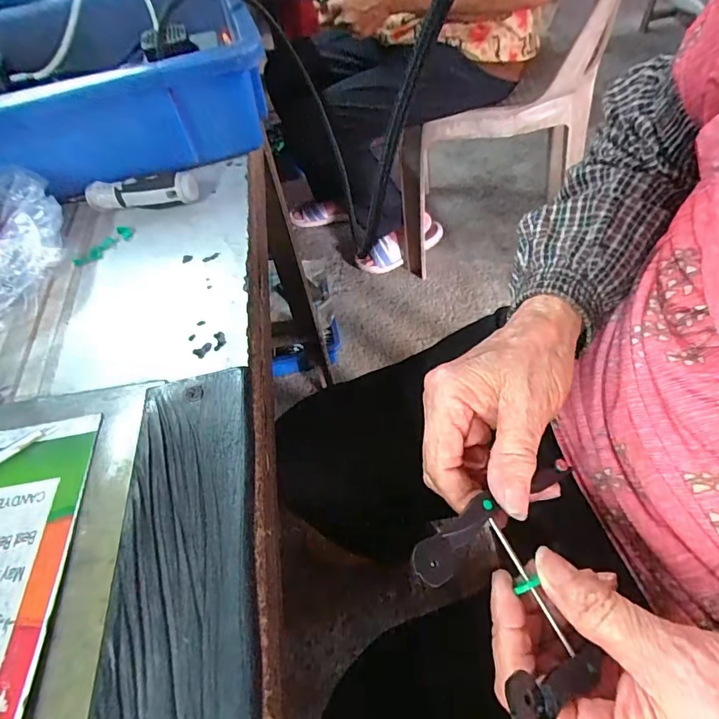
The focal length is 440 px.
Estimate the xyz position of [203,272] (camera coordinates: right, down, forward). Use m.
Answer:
(-0.098, -0.054, 0.277)

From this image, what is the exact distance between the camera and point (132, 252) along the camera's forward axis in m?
0.30

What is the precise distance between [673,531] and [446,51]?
0.88 meters

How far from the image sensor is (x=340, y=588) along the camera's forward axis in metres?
0.76

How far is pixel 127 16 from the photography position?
538mm

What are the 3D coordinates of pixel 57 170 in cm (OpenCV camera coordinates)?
(-22.3, -14.0, 32.7)

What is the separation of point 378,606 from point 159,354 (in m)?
0.66

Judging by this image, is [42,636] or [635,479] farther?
[635,479]

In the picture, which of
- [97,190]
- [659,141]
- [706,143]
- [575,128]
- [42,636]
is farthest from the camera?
[575,128]

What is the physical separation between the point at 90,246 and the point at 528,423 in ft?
1.00

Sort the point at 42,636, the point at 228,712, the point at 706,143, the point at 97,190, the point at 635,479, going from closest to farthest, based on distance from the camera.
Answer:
the point at 228,712 → the point at 42,636 → the point at 706,143 → the point at 635,479 → the point at 97,190

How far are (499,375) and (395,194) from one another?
971 mm

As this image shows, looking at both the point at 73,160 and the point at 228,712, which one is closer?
the point at 228,712

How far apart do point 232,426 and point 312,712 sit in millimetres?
693

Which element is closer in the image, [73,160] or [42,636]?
[42,636]

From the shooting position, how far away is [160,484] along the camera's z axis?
17.8cm

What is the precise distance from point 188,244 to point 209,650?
24.2cm

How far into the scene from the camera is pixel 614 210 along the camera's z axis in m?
0.28

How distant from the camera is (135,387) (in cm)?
22.4

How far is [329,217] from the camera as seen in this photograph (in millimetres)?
1468

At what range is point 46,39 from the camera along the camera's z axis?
0.53 m

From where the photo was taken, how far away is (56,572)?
17.0cm

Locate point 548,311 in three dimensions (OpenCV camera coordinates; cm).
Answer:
(10.5, -2.6, 24.6)
